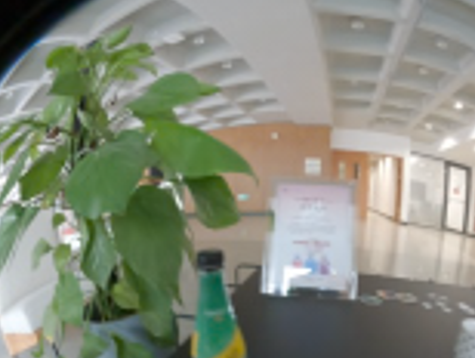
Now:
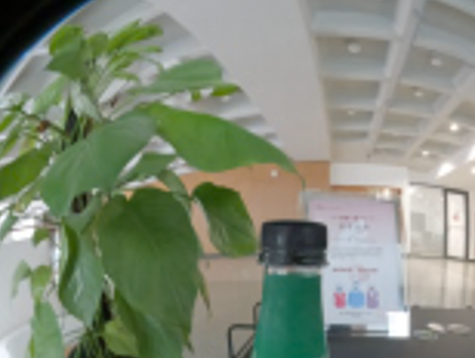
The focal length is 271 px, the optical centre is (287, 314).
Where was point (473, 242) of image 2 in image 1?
[472, 217]
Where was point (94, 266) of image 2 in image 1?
[107, 245]
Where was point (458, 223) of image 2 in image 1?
[458, 197]
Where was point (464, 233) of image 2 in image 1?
[464, 206]
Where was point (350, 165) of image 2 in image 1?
[351, 131]
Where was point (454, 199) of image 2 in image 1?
[457, 172]
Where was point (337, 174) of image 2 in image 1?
[338, 139]
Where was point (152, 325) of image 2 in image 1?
[150, 285]
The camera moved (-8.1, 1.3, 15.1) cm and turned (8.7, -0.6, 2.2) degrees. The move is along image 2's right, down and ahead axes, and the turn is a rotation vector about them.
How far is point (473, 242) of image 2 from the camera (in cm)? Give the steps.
Match in image 1: (472, 217)
Lens distortion: too large to triangulate
Depth by eye ≈ 714.5 cm
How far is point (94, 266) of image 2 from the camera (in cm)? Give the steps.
Match in image 1: (107, 245)
Lens distortion: too large to triangulate
Depth by eye ≈ 32.5 cm
